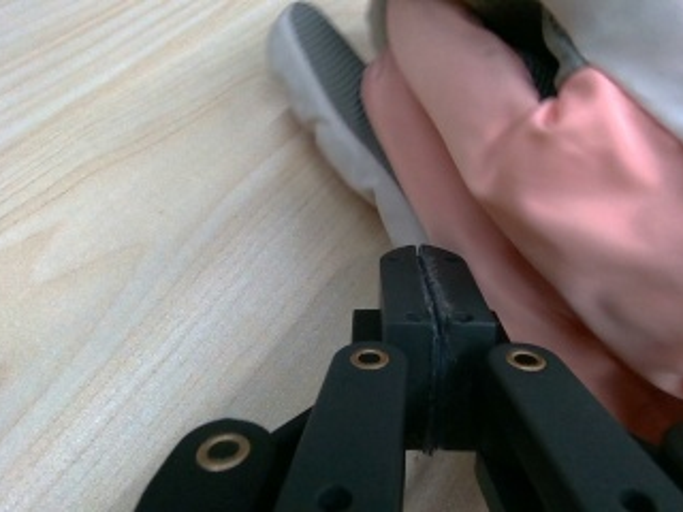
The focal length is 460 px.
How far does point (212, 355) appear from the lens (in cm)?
11.8

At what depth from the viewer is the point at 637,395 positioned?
3.19 inches

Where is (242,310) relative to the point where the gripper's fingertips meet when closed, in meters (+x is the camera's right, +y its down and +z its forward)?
(-0.045, 0.008, 0.013)

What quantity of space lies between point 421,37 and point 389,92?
0.60 inches

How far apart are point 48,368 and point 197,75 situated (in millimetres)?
102

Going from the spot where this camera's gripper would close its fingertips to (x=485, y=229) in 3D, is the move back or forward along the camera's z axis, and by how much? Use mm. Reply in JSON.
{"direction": "back", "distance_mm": 19}

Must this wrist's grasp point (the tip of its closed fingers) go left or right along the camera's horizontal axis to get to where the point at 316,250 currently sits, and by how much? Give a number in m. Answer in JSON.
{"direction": "left", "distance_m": 0.026}

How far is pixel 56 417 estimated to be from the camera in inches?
4.32

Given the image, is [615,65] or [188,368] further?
[188,368]

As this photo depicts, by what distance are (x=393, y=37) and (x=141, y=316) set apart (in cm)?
9.2

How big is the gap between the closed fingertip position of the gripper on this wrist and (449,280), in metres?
0.024

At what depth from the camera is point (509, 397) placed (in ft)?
0.202

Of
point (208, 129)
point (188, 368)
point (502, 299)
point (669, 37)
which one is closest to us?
point (669, 37)

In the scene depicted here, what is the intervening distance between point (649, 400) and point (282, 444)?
6.7 centimetres

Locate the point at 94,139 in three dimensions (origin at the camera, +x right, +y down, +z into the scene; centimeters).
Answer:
(-7.5, -3.6, 14.6)

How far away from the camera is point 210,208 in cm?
13.8

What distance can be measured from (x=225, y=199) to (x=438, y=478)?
9.5 cm

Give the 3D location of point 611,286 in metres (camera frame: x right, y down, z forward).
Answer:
(0.046, 0.005, 0.075)

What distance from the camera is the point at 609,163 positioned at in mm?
74

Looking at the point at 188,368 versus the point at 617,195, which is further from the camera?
the point at 188,368

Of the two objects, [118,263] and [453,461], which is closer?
[453,461]

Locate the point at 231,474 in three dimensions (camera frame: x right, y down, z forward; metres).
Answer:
(-0.012, 0.025, 0.054)

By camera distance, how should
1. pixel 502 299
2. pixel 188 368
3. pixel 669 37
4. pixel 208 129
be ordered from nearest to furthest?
1. pixel 669 37
2. pixel 502 299
3. pixel 188 368
4. pixel 208 129

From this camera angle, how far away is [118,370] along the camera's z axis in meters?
0.115

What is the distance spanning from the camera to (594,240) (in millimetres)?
75

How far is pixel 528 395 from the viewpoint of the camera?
6.1 cm

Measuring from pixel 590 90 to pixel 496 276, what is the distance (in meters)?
0.038
